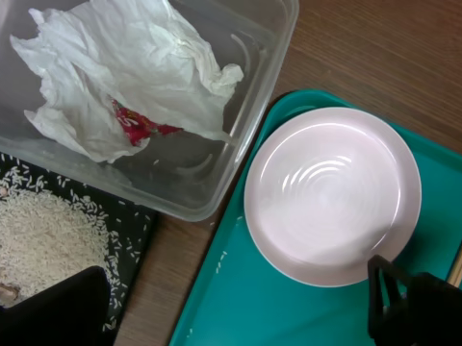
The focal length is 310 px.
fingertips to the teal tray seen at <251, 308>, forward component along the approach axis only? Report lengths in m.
0.173
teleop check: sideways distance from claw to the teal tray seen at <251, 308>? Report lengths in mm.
left: 10
